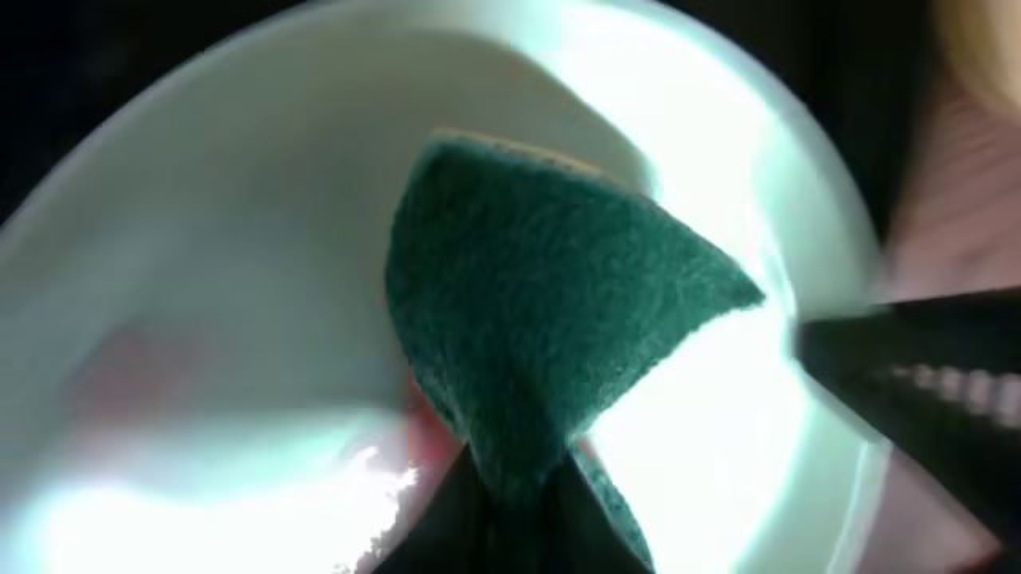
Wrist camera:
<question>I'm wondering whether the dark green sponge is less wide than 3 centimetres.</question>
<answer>nope</answer>
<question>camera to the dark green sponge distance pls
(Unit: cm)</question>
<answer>The dark green sponge sits about 7.9 centimetres away.</answer>
